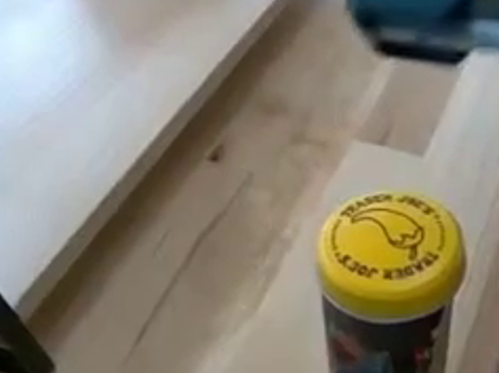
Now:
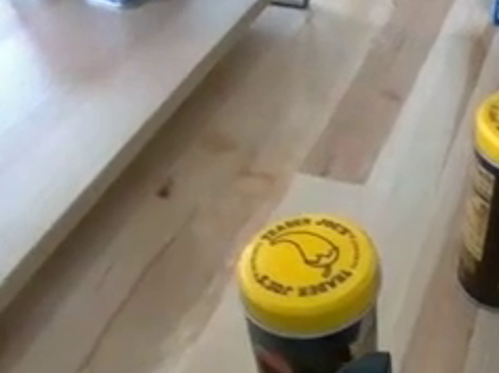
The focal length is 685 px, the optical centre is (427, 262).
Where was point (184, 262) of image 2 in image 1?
[239, 231]
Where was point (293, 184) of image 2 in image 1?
[350, 152]
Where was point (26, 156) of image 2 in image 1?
[80, 118]
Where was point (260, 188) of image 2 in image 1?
[314, 155]
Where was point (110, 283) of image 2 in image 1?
[165, 251]
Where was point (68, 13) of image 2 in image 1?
out of view
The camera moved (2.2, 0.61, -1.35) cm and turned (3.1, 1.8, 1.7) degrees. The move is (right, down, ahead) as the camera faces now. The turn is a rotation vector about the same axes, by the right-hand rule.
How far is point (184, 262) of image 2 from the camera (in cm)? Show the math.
In image 1: (239, 231)
Lens distortion: small
Corrected for the turn = (239, 231) rotated by (-3.1, -1.8, -1.7) degrees = (216, 274)
Parallax in x = 216 - 184 = 32 px
Pixels from centre = 216 - 427 = -211 px
Depth = (focal length * move right - pixels from centre * move ahead) / parallax = (685 * 2.2 - (-211) * (-1.35)) / 32 = (1507 - 284.85) / 32 = 1222.15 / 32 = 38.2 cm
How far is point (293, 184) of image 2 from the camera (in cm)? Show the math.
In image 1: (350, 152)
Lens distortion: small
Corrected for the turn = (350, 152) rotated by (-3.1, -1.8, -1.7) degrees = (326, 192)
Parallax in x = 326 - 293 = 33 px
Pixels from centre = 326 - 427 = -101 px
Depth = (focal length * move right - pixels from centre * move ahead) / parallax = (685 * 2.2 - (-101) * (-1.35)) / 33 = (1507 - 136.35) / 33 = 1370.65 / 33 = 41.5 cm
